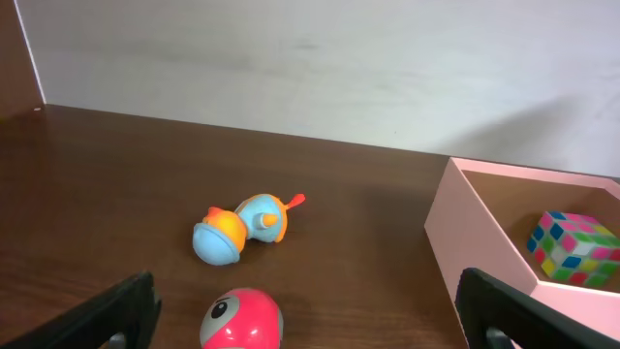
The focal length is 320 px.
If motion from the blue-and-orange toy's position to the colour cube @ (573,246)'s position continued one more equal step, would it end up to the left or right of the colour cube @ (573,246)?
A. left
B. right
B
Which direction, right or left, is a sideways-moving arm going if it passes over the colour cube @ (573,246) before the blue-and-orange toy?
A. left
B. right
A
